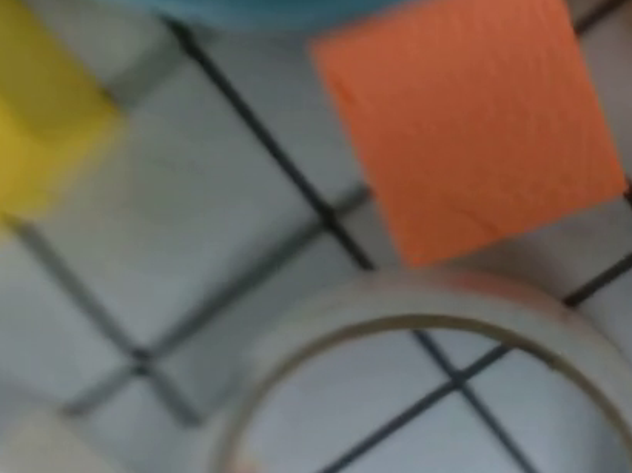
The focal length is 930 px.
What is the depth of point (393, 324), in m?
0.17
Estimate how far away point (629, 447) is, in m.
0.18
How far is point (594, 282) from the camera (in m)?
0.18
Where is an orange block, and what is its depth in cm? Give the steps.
Location: (474, 108)
Opposite edges: (361, 162), (585, 69)
Span in pixels = √((585 - 361)² + (162 - 69)²) = 243 px
Real span ≈ 3.7 cm
Distance = focal length × real span / span in pixels = 930 × 3.7 / 243 = 14.2 cm
